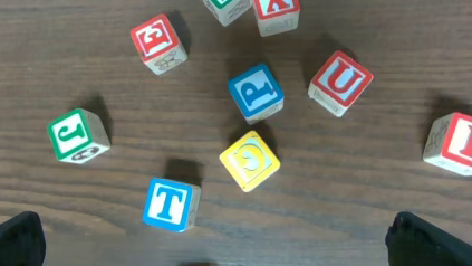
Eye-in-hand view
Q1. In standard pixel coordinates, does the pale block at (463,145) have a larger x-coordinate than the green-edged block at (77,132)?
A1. Yes

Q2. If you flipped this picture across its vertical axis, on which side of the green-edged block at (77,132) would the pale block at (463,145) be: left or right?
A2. Left

